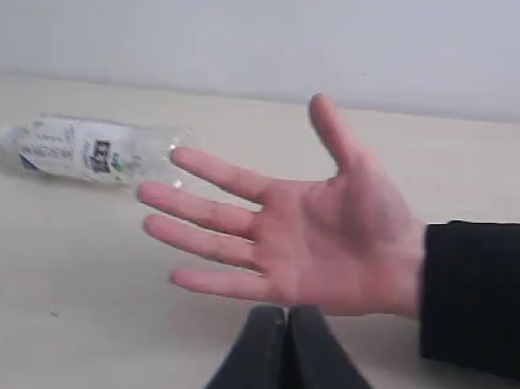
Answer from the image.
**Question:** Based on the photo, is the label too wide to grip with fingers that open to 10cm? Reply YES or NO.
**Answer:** NO

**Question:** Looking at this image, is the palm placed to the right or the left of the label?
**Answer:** right

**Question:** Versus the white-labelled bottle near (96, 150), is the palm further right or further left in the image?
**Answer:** right

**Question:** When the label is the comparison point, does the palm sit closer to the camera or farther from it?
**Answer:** closer

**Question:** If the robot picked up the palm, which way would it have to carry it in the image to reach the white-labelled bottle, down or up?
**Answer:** up

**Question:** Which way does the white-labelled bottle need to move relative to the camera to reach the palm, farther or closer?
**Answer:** closer

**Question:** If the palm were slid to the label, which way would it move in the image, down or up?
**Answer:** up

